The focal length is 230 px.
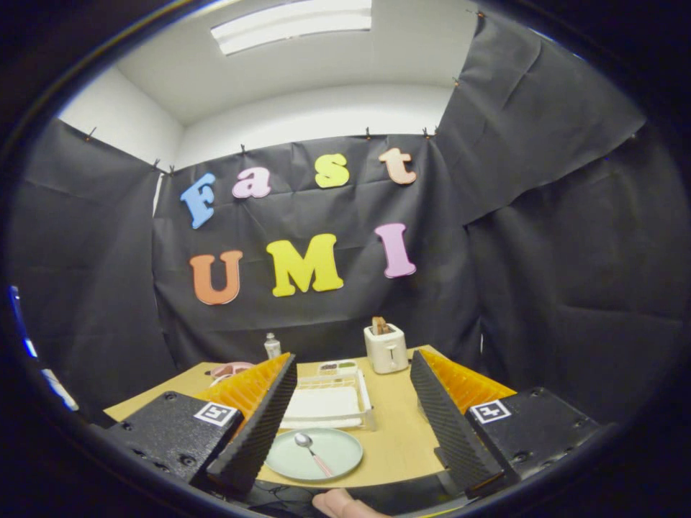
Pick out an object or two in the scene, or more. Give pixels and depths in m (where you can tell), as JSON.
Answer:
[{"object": "light panel", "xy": [291, 25]}, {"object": "cream toaster", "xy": [385, 347], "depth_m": 0.724}, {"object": "clear dish rack", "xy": [363, 392]}, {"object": "pale green plate", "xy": [341, 460]}, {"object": "person", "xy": [341, 503]}, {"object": "small bottle", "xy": [272, 346], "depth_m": 0.780}]

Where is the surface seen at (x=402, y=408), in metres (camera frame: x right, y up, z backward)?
(0.141, -0.441, -0.463)

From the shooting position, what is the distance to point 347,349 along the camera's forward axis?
3.369 feet

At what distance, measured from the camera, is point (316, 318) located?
1052 mm

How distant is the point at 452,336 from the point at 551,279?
0.651 metres

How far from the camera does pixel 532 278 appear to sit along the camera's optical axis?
644 millimetres

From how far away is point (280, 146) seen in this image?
4.002 feet

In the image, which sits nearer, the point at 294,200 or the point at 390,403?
the point at 390,403

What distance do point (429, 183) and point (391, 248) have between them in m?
0.524

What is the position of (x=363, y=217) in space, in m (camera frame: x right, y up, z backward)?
(0.093, 0.243, -1.170)

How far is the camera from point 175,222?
106.0 cm

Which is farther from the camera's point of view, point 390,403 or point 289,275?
point 289,275

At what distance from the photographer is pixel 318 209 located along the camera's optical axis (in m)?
1.164

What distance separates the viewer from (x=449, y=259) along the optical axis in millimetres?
1125

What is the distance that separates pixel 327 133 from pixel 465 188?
924mm

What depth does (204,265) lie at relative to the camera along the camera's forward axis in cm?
104.6

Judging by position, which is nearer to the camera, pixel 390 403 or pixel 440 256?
pixel 390 403

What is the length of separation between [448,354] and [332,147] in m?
1.498
